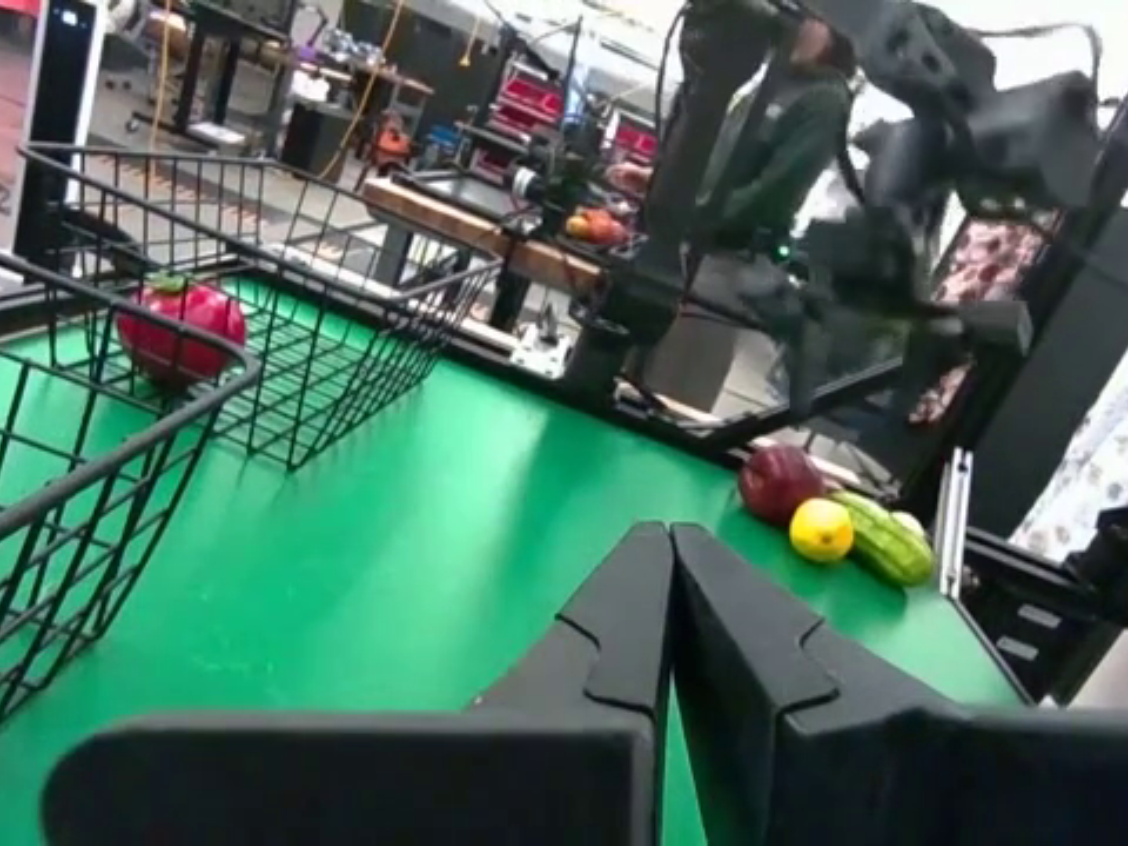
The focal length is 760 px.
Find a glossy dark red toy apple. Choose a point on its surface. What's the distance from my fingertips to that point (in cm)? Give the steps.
Where the fingertips would meet: at (676, 564), depth: about 11.0 cm
Glossy dark red toy apple: at (781, 480), depth: about 66.4 cm
Forward = object depth - fingertip depth = 66.4 - 11.0 = 55.4 cm
Right of the fingertips: about 14.2 cm
Down from the fingertips: about 2.4 cm
Distance = sqrt(forward^2 + right^2 + down^2) = sqrt(55.4^2 + 14.2^2 + 2.4^2) = 57.2 cm
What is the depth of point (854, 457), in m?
0.812
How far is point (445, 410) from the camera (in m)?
0.624
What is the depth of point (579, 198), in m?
1.789
